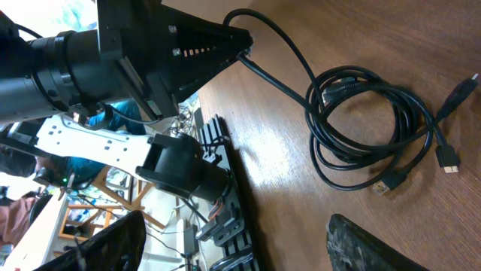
In the left-right direction, how far is the plug at column 448, row 161 from the fingers?
a. left 8 inches
b. right 8 inches
Answer: b
remaining fingertip advance to the plug at column 448, row 161?
a. 5 inches
b. 10 inches
Answer: a
